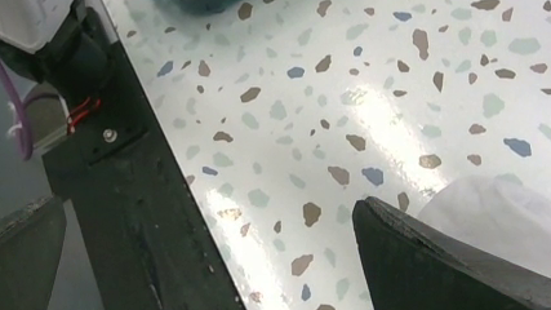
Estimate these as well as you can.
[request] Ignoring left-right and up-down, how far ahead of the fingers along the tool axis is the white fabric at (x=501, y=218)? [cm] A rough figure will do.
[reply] 10cm
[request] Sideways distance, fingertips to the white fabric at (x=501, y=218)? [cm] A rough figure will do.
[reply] Right 20cm
